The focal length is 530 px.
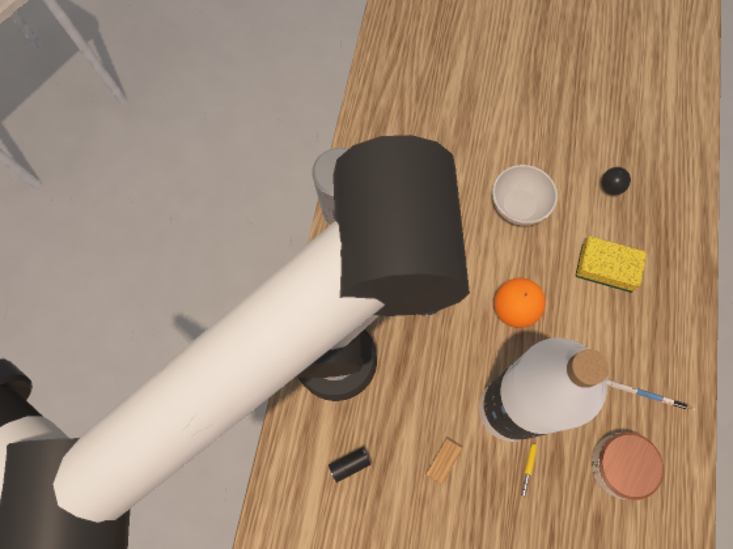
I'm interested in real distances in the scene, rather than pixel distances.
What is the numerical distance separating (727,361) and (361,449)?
132.0cm

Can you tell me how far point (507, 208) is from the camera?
2.657 feet

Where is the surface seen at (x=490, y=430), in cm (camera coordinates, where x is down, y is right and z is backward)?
(20.9, 16.7, -68.7)

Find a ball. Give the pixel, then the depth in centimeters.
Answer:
[615,181], 77.9 centimeters

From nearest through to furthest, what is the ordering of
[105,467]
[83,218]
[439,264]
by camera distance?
[439,264] < [105,467] < [83,218]

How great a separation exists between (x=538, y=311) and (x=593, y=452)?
0.668 ft

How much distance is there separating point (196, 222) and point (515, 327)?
123.6cm

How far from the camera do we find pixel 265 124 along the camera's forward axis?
1814mm

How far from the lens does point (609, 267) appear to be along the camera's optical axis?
29.13 inches

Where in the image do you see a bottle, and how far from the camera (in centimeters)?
(546,391), 45.7 centimeters

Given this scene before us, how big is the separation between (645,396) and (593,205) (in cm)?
30.0

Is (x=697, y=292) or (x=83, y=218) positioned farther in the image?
(x=83, y=218)

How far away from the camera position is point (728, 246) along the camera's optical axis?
158.5 cm

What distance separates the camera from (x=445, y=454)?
67.6 centimetres

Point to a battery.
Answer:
(350, 464)

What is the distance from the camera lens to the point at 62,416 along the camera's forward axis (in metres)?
1.509

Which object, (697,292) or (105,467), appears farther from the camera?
(697,292)

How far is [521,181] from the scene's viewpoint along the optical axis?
81.5 centimetres

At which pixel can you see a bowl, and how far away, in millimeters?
[524,195], 816 millimeters

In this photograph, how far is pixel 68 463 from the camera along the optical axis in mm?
381

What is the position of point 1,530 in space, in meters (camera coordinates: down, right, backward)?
(0.177, -0.249, -0.376)
